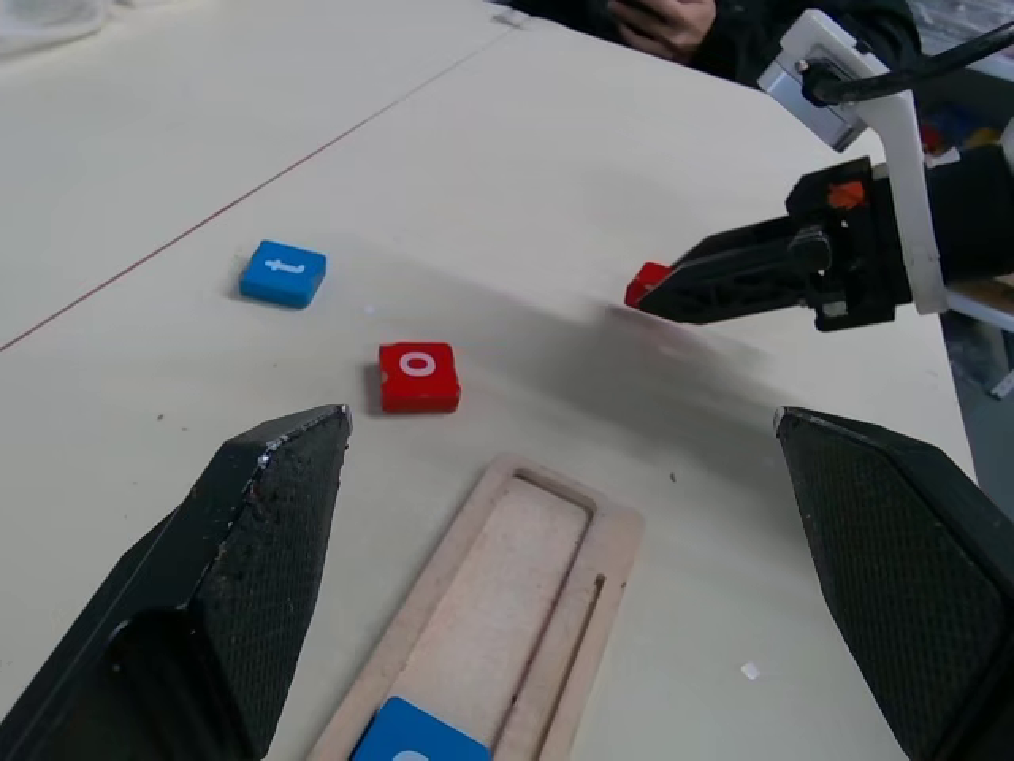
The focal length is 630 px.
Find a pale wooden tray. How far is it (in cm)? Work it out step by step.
Location: (495, 642)
Edges: (409, 595), (584, 703)
Span in pixels = sqrt((584 - 409)^2 + (703 - 595)^2) = 206 px
True span: about 6.0 cm
Distance from the camera = focal length * true span / span in pixels = 630 * 6.0 / 206 = 18.3 cm
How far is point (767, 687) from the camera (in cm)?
19.1
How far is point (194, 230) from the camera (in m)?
0.281
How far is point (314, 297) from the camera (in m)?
0.270
